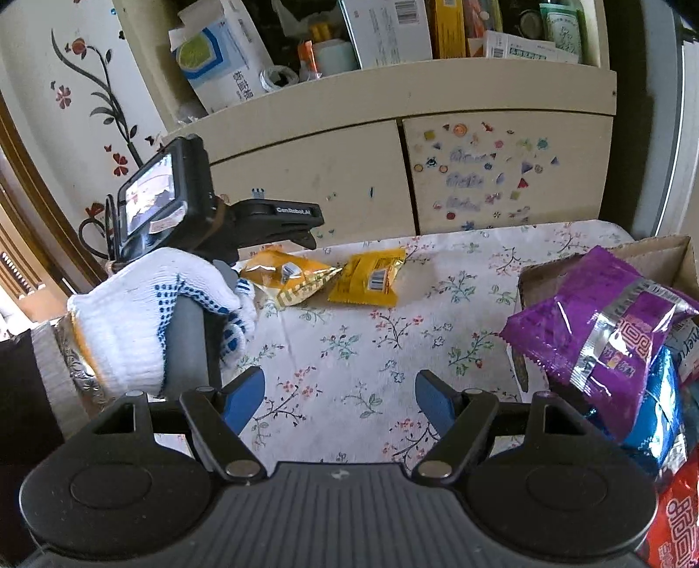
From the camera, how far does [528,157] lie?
294 millimetres

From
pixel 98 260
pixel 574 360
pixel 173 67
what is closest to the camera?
pixel 574 360

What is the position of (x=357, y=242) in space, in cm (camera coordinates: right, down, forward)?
(2.1, -7.2, 40.7)

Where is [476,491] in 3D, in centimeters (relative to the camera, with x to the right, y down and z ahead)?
(2.5, 3.5, 4.8)

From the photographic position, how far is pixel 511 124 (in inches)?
10.72

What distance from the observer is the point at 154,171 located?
160mm

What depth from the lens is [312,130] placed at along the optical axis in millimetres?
307

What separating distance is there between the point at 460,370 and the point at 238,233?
20.4 centimetres

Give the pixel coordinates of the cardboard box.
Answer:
[655, 254]

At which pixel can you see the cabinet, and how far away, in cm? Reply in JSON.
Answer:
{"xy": [503, 175], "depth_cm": 31.6}

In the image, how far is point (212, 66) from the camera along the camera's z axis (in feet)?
0.90

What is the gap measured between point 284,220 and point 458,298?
17.6 centimetres

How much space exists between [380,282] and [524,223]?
0.21 m

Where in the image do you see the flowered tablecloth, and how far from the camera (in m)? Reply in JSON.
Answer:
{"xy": [350, 350], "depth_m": 0.288}

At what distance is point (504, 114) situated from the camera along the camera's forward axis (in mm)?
265

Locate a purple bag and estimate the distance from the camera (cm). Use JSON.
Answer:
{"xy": [612, 315], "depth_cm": 10.6}

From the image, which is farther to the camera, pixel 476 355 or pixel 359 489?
pixel 476 355

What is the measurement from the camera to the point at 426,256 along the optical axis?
1.174 ft

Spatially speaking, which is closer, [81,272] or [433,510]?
[433,510]

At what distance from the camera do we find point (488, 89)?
250 mm
